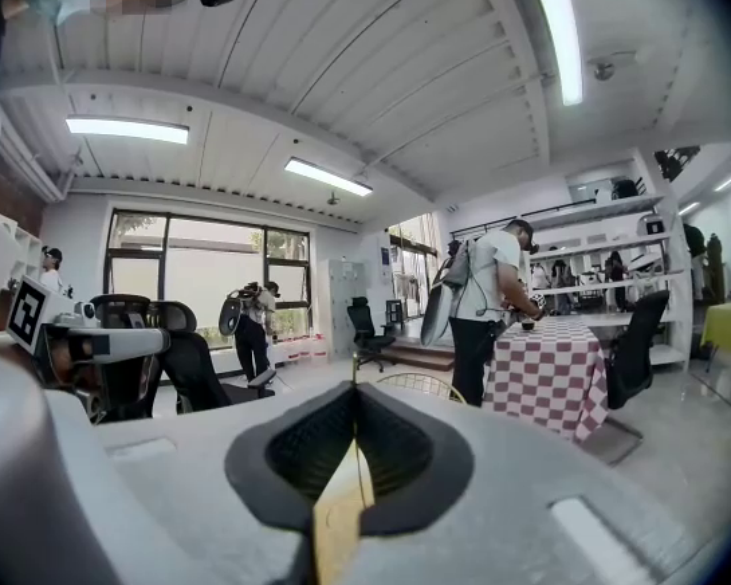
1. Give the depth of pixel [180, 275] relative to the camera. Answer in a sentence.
The distance between the lens and pixel [180, 275] is 2642 millimetres.
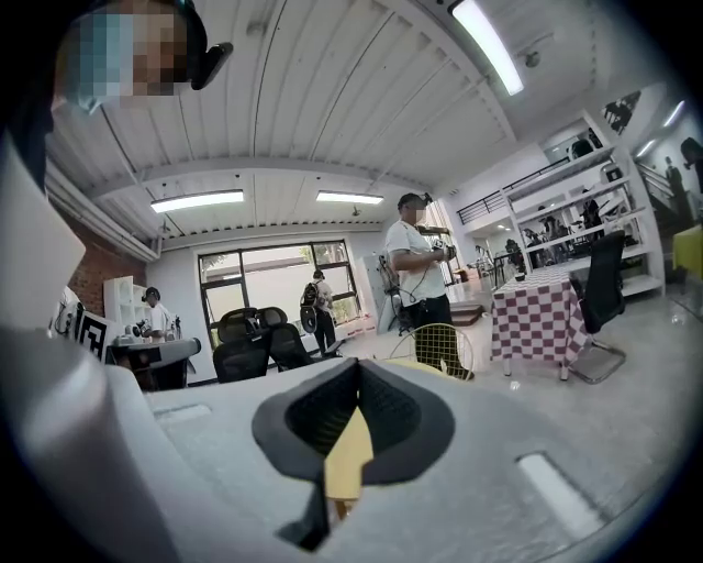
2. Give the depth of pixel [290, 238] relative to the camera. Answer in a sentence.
The distance between the lens and pixel [290, 238] is 3866 millimetres.
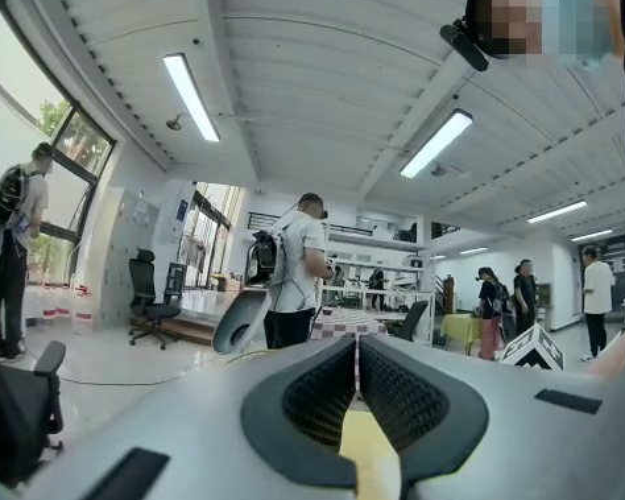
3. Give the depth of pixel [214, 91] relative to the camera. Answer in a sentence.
The distance between the lens and pixel [214, 91] is 1952 millimetres.
